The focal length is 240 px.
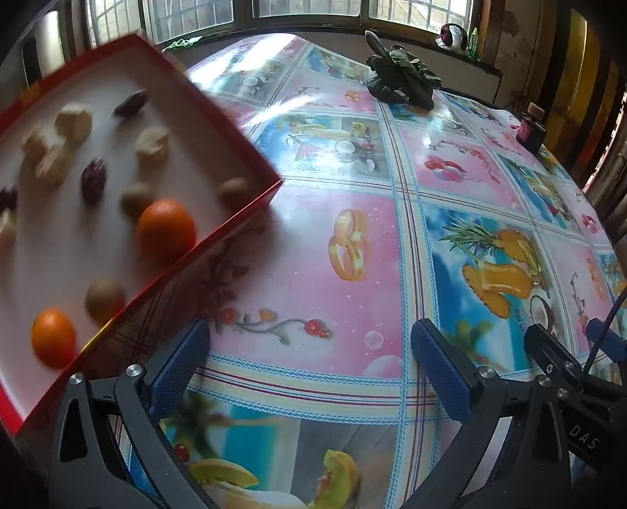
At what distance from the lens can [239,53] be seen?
29.4 centimetres

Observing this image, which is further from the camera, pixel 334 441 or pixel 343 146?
pixel 343 146

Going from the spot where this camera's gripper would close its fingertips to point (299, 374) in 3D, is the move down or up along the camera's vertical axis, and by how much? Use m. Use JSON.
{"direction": "down", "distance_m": 0.020}

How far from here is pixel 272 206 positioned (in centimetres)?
16.3

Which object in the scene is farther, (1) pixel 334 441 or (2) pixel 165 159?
(2) pixel 165 159

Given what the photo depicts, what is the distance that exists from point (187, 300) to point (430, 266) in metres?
0.144

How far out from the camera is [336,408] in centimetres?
9.1

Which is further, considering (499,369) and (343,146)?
(343,146)

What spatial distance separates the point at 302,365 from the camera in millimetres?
104

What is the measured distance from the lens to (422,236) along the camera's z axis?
14.8 centimetres

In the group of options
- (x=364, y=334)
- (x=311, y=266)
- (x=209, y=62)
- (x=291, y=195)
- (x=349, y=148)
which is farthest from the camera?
(x=209, y=62)

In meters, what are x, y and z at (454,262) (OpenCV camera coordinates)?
(0.093, 0.004, 0.137)

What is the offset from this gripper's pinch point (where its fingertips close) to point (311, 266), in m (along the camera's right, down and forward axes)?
(0.001, -0.029, 0.004)

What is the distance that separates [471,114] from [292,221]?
0.442 meters

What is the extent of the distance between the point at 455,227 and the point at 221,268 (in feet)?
0.530

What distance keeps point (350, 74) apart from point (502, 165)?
0.316 m

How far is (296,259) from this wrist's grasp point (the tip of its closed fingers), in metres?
0.035

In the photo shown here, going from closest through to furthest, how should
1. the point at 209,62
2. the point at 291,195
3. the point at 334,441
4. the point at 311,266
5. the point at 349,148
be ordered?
the point at 334,441, the point at 311,266, the point at 291,195, the point at 349,148, the point at 209,62

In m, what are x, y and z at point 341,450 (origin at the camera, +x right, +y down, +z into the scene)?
(0.014, 0.085, 0.079)

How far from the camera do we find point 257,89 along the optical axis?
0.268 m

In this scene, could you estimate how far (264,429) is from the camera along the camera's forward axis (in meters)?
0.085

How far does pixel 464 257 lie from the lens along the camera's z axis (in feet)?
0.455

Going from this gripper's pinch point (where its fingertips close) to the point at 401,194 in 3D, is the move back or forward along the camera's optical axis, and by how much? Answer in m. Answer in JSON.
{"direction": "forward", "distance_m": 0.040}

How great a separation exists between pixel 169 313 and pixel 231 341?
0.042 metres

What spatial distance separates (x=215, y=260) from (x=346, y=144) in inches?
6.33

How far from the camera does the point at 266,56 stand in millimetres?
300

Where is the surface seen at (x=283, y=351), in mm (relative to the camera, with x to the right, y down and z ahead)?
(-13, 45, 107)
